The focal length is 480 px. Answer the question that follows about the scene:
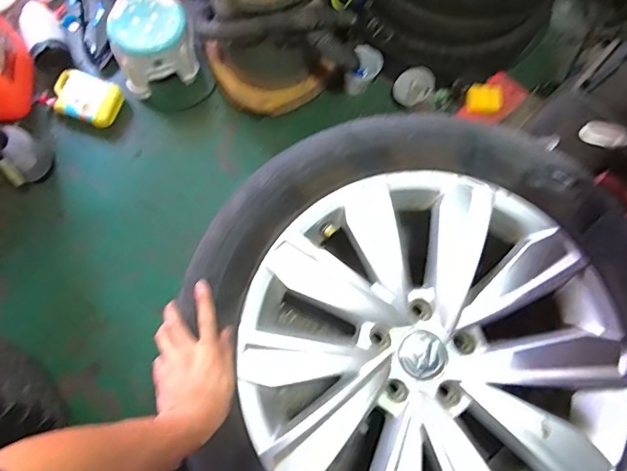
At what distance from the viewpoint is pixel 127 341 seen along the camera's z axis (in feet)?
4.620

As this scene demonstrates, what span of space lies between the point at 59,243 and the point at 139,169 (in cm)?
34.1

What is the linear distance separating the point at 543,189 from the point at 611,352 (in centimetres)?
20.8

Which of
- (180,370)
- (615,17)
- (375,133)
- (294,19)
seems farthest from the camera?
(615,17)

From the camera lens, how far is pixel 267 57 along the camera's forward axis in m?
1.306

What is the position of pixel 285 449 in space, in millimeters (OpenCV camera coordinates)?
(-36, 253, 590)

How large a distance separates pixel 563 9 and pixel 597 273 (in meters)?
1.363

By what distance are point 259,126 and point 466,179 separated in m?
1.009

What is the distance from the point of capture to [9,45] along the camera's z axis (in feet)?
4.327

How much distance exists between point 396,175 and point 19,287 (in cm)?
129.2

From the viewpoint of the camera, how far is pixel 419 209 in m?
0.666

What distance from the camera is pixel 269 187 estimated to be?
2.089 feet

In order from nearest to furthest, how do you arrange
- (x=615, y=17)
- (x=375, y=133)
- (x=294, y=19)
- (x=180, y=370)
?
(x=180, y=370)
(x=375, y=133)
(x=294, y=19)
(x=615, y=17)

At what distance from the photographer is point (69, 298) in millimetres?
1433

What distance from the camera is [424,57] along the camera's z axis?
1.402 meters

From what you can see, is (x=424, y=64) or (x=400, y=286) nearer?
(x=400, y=286)

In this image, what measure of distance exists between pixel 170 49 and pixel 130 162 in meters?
0.395

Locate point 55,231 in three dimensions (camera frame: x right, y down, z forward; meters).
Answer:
(-0.823, -0.013, 1.454)

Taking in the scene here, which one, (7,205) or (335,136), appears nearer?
(335,136)

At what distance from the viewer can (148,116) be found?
1538 millimetres

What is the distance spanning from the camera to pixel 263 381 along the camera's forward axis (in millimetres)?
610

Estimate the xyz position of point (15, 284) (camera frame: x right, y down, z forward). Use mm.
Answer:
(-918, 148, 1402)

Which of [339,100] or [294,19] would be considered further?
[339,100]
